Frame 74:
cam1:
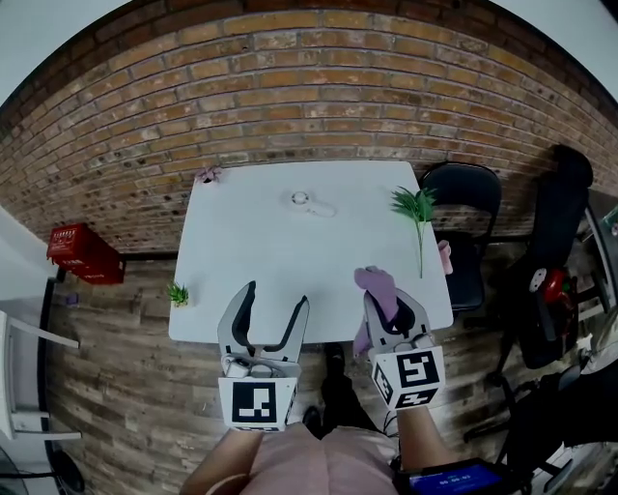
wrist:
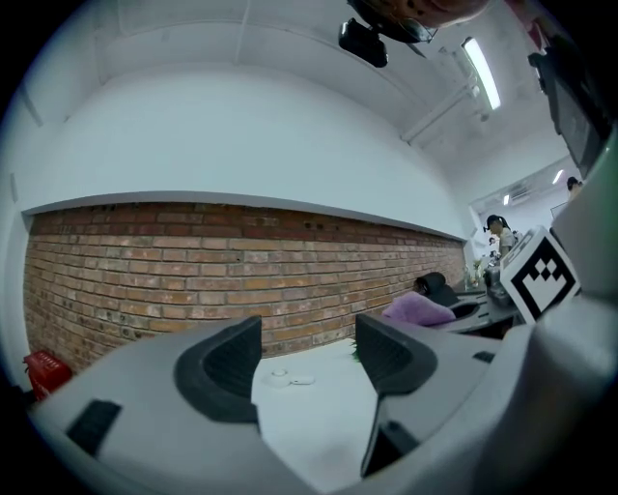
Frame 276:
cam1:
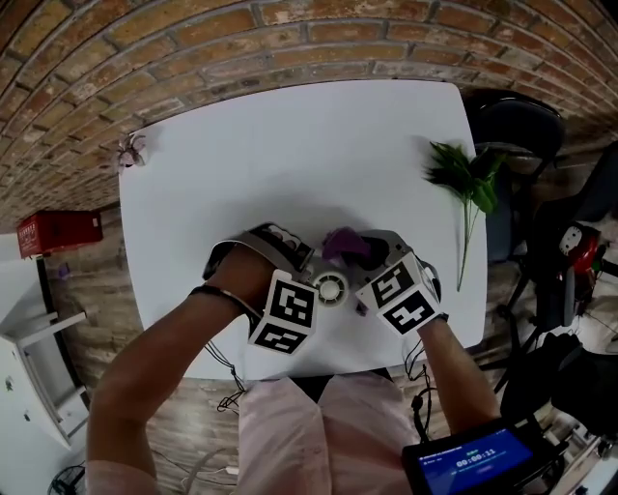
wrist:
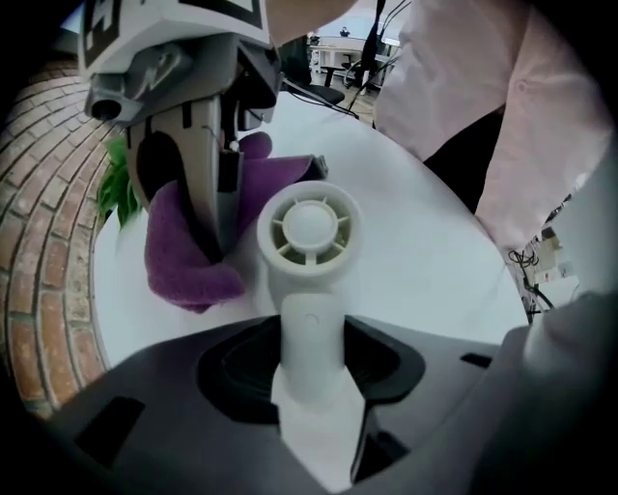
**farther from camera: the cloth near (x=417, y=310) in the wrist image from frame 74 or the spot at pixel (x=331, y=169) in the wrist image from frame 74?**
The spot at pixel (x=331, y=169) in the wrist image from frame 74, I'd say.

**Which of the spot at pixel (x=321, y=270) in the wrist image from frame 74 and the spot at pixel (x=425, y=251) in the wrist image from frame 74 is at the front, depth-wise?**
The spot at pixel (x=321, y=270) in the wrist image from frame 74 sits closer.

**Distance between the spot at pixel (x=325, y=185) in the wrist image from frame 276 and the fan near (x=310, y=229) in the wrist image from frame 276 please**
roughly 1.4 inches

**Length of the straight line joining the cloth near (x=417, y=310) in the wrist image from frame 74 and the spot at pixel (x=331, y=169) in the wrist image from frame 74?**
Somewhere around 31.0 inches.

